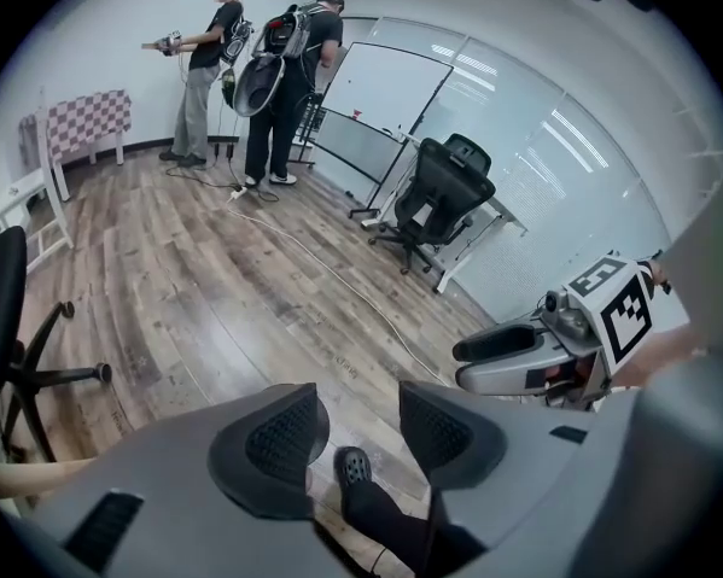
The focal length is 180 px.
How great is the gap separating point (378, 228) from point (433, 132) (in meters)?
1.13

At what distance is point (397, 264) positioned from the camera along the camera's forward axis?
1.54 m

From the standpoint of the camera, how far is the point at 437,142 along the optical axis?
2.696 feet

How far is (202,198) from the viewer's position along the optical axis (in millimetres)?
975

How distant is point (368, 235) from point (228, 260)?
1.17 meters

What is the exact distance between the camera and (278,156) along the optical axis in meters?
1.33

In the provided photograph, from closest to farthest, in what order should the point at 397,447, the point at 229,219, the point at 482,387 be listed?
the point at 482,387 < the point at 397,447 < the point at 229,219

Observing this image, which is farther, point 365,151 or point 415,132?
point 365,151

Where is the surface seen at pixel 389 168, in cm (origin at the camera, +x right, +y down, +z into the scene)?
(27.3, -118.2, 159.7)

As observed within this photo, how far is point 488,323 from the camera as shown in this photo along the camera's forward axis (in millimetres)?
1692

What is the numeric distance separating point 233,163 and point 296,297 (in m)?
1.84

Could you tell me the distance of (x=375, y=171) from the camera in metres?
1.74

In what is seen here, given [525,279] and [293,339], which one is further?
[525,279]

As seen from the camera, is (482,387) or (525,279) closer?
(482,387)

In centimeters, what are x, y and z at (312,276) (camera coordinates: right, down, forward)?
(-27.6, -6.8, 99.5)

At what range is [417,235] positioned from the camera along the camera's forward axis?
1.30 meters

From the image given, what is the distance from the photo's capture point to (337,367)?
0.72 m

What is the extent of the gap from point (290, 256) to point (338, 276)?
1.018ft

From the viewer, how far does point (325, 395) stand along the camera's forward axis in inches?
24.70

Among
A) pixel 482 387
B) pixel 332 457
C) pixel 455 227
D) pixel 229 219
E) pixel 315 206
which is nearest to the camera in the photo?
pixel 482 387

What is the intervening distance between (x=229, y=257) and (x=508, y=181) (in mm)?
2217

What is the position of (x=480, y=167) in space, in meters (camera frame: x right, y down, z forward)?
(0.653, -0.672, 0.795)

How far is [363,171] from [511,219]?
1.39 meters
